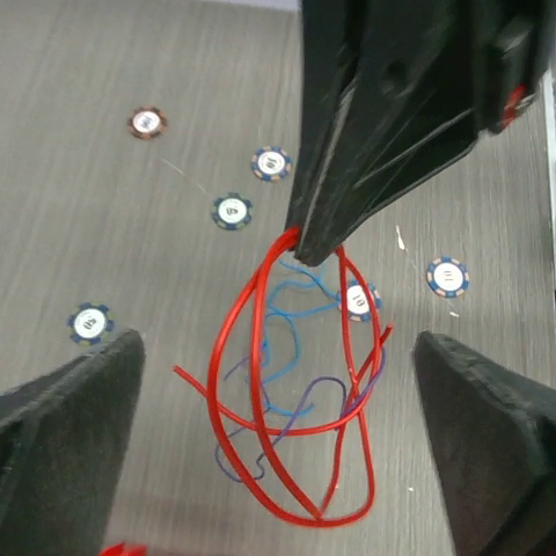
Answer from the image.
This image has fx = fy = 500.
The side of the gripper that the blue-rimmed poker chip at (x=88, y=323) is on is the left.
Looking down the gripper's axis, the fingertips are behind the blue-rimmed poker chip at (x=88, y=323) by 17.5 centimeters.
